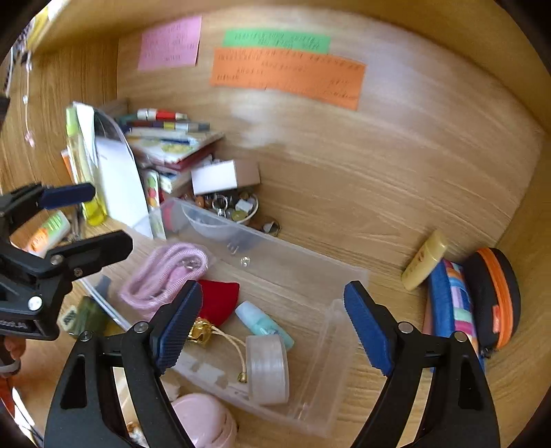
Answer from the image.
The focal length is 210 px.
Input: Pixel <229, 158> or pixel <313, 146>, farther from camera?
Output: pixel <229, 158>
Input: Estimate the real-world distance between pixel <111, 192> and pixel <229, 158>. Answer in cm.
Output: 21.1cm
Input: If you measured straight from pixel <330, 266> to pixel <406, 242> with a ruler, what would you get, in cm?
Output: 17.1cm
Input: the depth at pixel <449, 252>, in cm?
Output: 26.0cm
